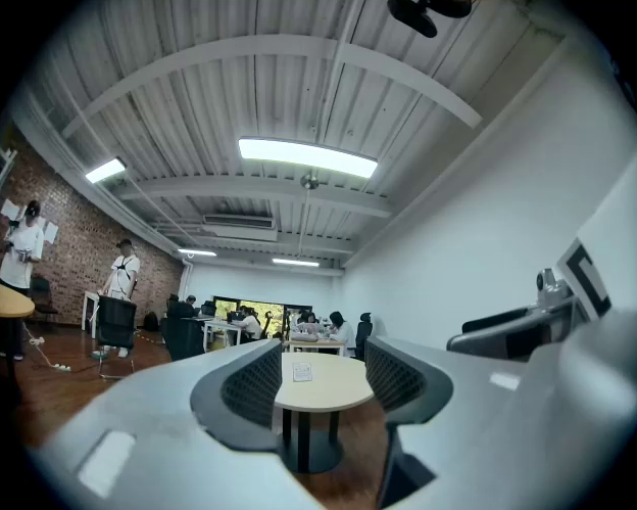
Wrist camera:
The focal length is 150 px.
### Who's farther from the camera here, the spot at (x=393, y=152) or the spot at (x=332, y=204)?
spot at (x=332, y=204)

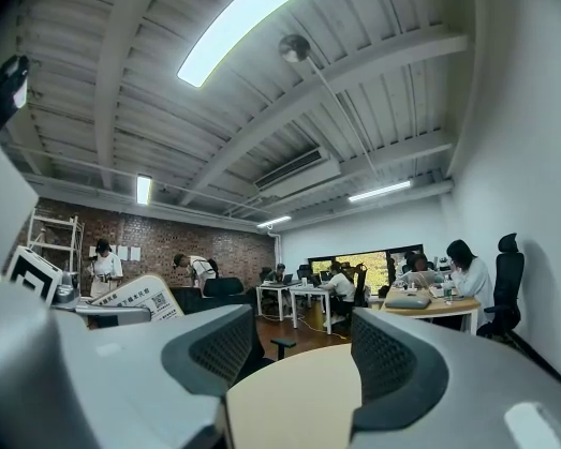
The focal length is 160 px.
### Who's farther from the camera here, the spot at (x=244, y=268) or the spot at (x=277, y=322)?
spot at (x=244, y=268)

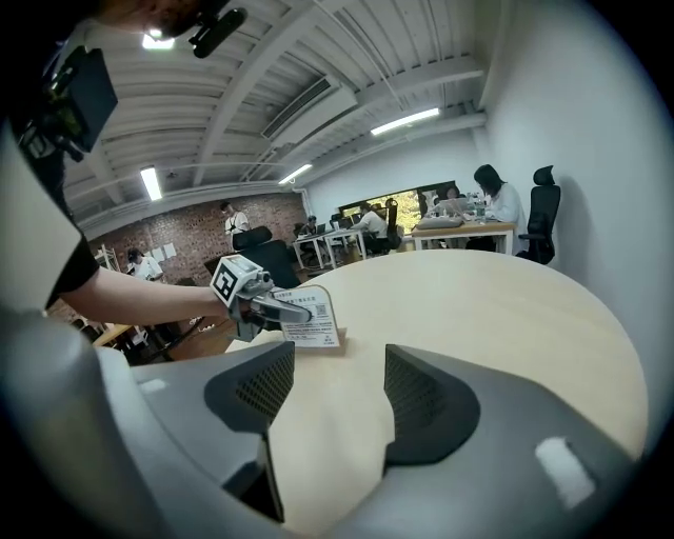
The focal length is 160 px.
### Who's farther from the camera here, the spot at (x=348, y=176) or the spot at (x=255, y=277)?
spot at (x=348, y=176)

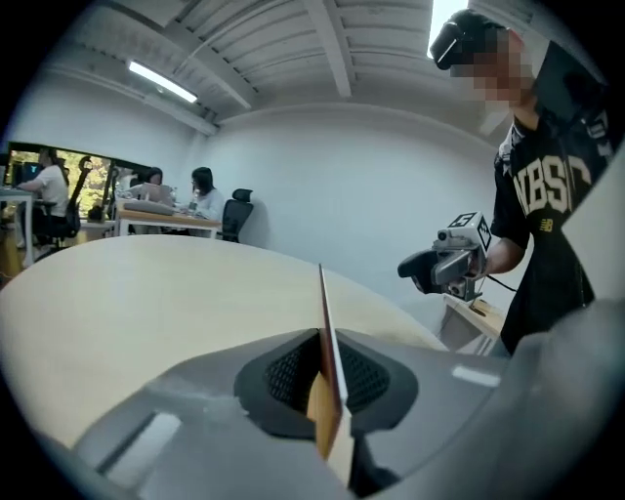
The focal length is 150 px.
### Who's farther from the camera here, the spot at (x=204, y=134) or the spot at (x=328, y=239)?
spot at (x=204, y=134)

